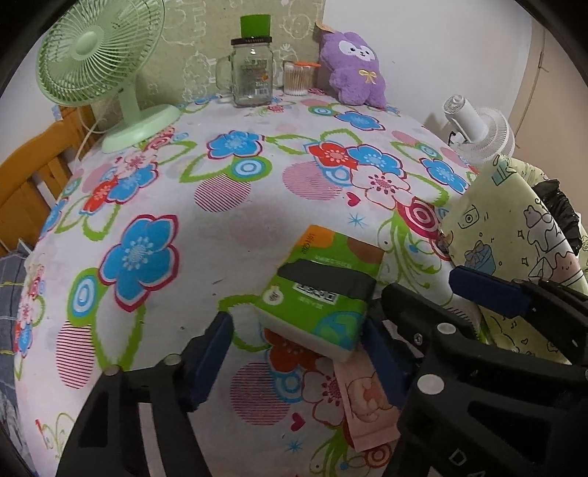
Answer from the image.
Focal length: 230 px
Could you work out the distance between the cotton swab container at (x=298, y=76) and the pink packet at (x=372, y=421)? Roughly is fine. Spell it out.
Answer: Fifty-three centimetres.
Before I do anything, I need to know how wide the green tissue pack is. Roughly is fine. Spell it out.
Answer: Five centimetres.
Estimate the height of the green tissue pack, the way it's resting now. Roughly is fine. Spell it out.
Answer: Three centimetres.
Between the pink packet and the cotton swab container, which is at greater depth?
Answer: The cotton swab container.
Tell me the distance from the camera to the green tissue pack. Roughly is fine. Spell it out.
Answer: Eleven centimetres.
